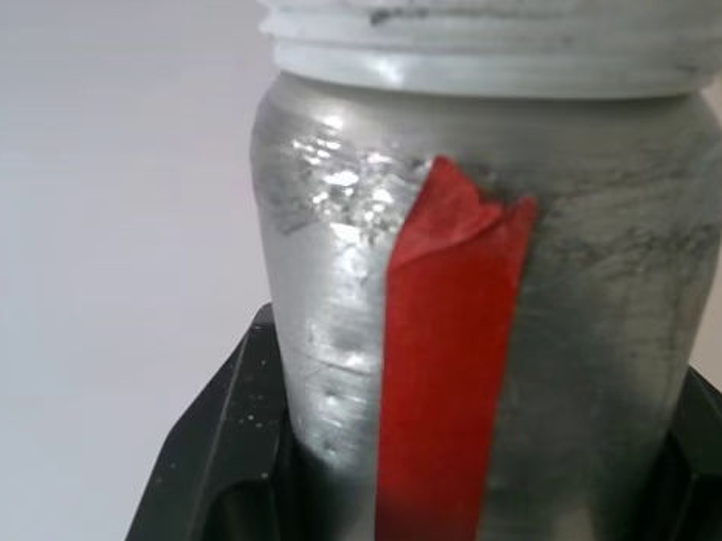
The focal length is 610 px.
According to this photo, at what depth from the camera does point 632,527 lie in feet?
0.218

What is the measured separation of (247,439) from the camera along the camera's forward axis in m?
0.063

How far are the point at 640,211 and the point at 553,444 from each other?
0.075 ft

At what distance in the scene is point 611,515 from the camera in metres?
0.063

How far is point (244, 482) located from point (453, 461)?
20 millimetres

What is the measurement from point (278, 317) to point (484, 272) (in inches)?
0.86

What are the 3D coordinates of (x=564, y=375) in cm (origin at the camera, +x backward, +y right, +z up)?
(-5.4, 1.8, -1.0)

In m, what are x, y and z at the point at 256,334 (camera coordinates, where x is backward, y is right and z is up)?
(-0.079, -0.013, -0.008)

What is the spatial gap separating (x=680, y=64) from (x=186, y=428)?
6.1cm

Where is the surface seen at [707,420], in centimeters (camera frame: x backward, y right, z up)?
(-6.6, 3.9, -1.7)

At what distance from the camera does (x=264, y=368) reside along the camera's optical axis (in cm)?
7.2

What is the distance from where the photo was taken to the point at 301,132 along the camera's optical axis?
0.057 m

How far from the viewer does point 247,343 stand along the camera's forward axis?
77 millimetres

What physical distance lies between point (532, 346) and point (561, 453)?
1.2 centimetres

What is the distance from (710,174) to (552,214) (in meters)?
0.018

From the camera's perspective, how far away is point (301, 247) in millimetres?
58

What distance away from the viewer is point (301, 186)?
0.187 feet

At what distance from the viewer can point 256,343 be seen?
0.077 metres
